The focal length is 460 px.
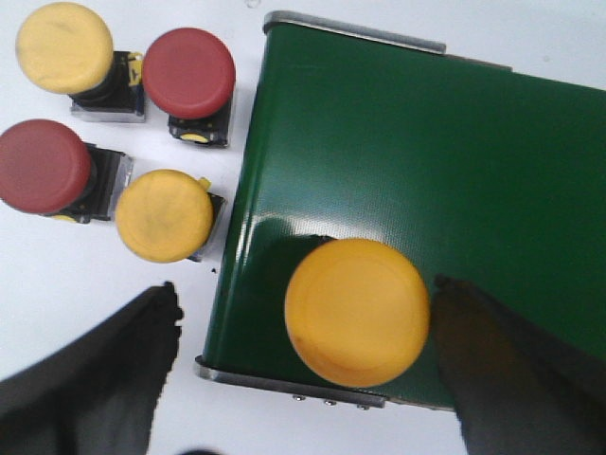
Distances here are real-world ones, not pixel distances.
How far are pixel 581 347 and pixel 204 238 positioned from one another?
0.559 ft

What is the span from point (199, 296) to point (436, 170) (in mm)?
145

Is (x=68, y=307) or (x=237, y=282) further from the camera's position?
(x=68, y=307)

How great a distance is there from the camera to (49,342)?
251mm

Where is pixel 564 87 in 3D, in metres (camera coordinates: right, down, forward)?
(0.118, -0.054, 0.211)

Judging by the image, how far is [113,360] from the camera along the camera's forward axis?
0.270 feet

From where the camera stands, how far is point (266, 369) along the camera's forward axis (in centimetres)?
19.2

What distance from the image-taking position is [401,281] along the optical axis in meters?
0.12

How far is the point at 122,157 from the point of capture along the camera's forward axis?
239 millimetres

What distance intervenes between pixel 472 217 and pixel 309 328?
0.12 metres

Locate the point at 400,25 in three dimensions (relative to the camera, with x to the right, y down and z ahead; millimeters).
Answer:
(58, -109, 280)

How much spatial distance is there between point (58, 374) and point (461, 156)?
17.9 centimetres

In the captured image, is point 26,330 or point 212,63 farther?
point 26,330

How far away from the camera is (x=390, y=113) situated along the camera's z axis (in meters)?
0.20

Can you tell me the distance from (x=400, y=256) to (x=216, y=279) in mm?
157

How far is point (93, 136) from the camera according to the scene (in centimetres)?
26.0

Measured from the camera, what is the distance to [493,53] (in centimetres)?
28.4

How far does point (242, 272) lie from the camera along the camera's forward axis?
0.639ft

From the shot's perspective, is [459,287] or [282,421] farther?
[282,421]

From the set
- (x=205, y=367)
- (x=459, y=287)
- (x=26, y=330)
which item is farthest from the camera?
(x=26, y=330)

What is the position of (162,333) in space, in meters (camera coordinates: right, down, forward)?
(-0.032, 0.029, 0.106)

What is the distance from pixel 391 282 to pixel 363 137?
0.10 meters

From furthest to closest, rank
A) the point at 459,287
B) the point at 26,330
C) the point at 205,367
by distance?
the point at 26,330 > the point at 205,367 > the point at 459,287
